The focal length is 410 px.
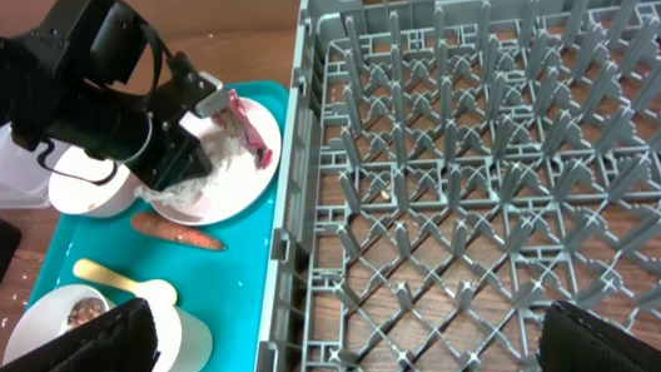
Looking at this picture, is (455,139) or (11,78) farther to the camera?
(455,139)

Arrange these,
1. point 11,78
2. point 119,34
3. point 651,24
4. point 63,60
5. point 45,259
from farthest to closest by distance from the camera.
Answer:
point 45,259, point 651,24, point 119,34, point 63,60, point 11,78

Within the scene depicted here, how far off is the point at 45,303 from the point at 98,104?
24.8 centimetres

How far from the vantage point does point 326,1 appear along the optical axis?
0.511 meters

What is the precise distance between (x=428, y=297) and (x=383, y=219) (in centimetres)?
9.2

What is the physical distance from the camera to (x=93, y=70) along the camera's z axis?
33.5 centimetres

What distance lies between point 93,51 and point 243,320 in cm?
29.1

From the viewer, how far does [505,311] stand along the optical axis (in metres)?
0.381

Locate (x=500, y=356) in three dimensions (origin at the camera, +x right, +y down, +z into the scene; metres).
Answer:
(0.153, 0.153, 0.363)

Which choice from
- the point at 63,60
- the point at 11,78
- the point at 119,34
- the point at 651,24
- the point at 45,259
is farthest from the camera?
the point at 45,259

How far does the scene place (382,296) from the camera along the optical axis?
41.5cm

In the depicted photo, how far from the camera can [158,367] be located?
1.181ft

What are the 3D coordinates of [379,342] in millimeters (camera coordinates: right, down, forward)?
(48, 150, 392)

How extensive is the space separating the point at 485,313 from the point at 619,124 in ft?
0.716

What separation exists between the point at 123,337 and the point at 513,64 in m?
0.507

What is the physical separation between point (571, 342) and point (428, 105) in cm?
41.8

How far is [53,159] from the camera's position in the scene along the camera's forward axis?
593 millimetres

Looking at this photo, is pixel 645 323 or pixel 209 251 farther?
pixel 209 251

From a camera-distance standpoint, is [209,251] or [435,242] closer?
[435,242]

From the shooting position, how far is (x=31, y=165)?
562 mm

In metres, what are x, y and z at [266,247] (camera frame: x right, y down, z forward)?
(-0.073, 0.070, 0.471)

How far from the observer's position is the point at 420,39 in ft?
1.756

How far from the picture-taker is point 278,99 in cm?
56.0
